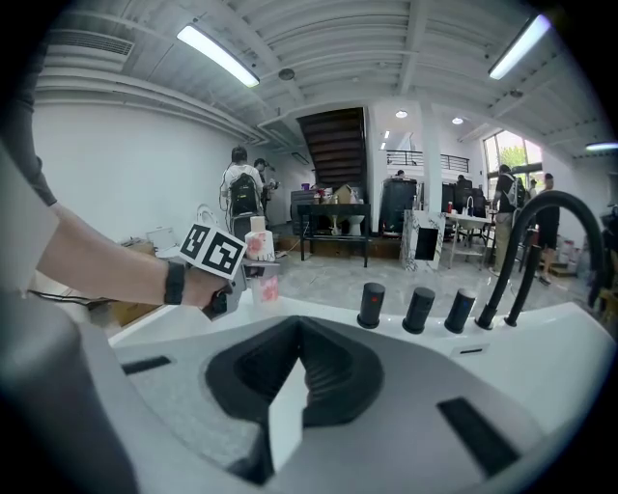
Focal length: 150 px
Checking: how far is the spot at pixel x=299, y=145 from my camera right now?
Looks like 3.57 metres.
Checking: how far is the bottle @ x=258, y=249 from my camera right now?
Looks like 0.31 metres.
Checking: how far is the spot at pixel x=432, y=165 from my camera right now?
Looks like 1.64 metres.
